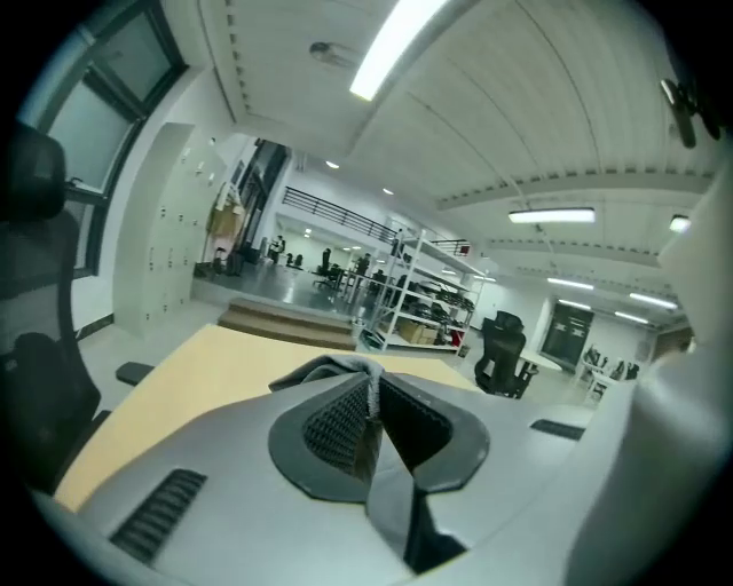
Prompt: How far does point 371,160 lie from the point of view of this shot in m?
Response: From where the picture was taken, point 371,160 is about 2.4 m away.

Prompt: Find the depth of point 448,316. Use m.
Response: The camera depth at point 448,316 is 3.0 m.

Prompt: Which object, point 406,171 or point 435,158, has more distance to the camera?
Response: In terms of distance to the camera, between point 406,171 and point 435,158 the larger belongs to point 406,171.

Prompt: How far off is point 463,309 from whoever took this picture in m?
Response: From where the picture was taken, point 463,309 is about 3.1 m away.

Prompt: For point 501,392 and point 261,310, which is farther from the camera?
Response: Of the two, point 501,392 and point 261,310, the farther is point 261,310.

